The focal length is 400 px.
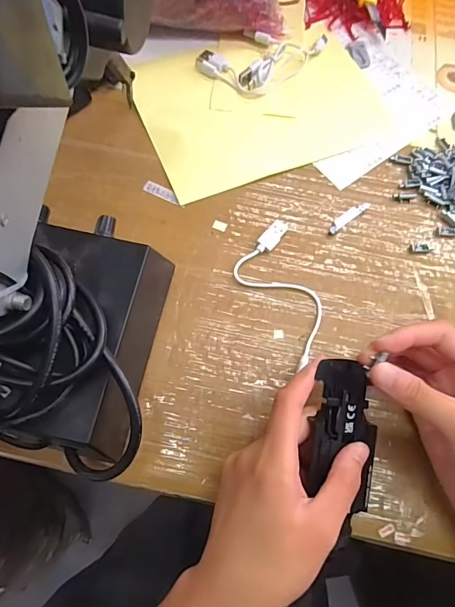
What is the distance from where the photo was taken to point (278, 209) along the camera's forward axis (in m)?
0.332

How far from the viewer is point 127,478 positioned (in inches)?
10.00

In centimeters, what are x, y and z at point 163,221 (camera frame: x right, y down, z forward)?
(-5.1, -6.6, 32.3)

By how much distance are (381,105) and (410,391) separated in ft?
0.932

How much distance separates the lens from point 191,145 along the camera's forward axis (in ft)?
1.161

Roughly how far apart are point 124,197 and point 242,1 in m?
0.215

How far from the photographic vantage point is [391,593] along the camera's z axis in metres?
0.571

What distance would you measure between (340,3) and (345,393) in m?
0.404

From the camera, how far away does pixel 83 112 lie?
361mm

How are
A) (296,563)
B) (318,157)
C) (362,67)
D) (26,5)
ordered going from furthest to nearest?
(362,67) → (318,157) → (296,563) → (26,5)

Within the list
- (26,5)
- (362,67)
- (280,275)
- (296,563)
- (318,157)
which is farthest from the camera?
(362,67)

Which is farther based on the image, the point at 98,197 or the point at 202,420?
the point at 98,197

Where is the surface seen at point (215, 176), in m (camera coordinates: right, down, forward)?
(-0.011, -0.107, 0.343)

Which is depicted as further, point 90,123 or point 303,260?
point 90,123

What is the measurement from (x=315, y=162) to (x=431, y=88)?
0.152 m

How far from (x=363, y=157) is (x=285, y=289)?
0.487ft

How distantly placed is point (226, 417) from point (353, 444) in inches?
3.23

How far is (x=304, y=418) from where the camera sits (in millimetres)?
241

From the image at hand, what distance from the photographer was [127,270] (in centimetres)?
24.8

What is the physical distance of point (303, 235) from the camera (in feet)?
1.072

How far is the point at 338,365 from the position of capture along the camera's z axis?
0.244m

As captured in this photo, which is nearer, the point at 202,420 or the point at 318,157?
the point at 202,420

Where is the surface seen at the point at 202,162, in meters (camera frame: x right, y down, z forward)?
(-0.021, -0.121, 0.348)
